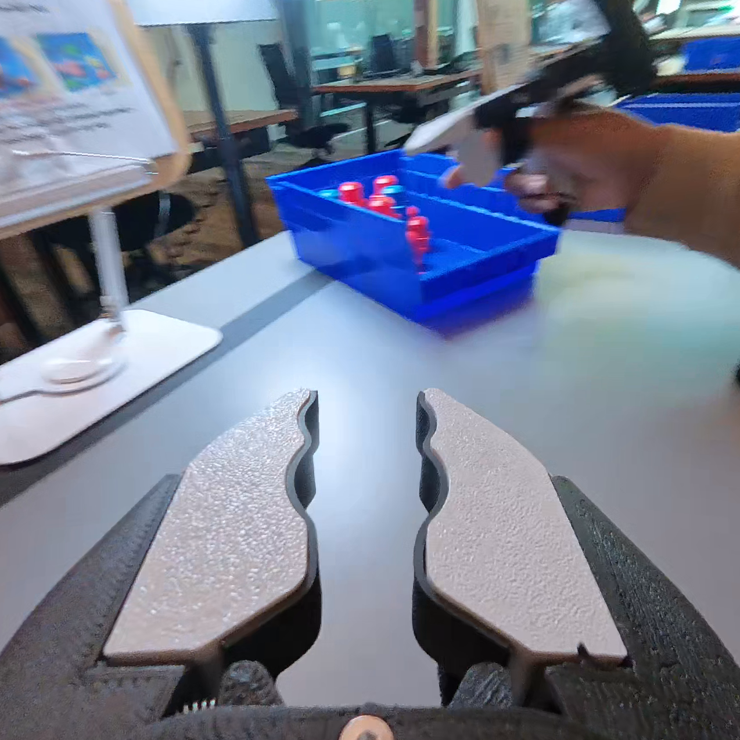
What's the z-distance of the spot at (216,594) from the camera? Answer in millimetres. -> around 66 millimetres
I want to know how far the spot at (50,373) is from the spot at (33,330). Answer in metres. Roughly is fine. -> around 1.67 metres
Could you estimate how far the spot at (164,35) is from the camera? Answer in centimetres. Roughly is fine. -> around 478 centimetres
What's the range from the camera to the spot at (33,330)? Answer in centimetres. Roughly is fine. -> around 178 centimetres
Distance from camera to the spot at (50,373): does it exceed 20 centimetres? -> yes
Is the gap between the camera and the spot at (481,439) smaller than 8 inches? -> yes
